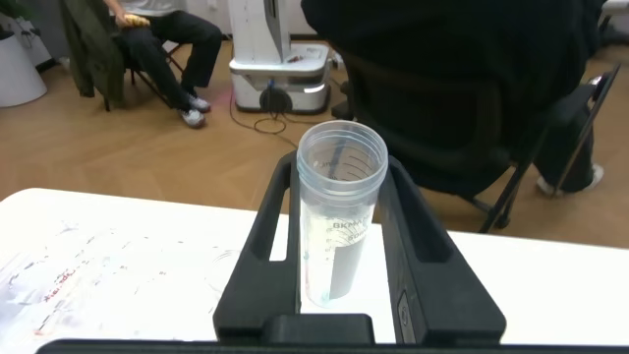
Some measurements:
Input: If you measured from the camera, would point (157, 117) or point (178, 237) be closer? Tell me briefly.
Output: Point (178, 237) is closer.
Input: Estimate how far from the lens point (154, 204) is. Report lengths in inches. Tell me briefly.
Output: It's 16.0 inches away.
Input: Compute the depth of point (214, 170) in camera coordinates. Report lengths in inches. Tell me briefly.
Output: Around 62.4 inches.
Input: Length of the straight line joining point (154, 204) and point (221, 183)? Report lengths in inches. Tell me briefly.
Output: Approximately 44.3 inches.
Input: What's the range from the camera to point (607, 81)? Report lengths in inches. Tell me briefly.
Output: Depth: 28.9 inches.
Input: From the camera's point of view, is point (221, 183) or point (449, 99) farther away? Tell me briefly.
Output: Point (221, 183), it's more distant.
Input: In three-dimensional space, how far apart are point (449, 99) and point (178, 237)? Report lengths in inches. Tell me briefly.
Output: About 22.3 inches.
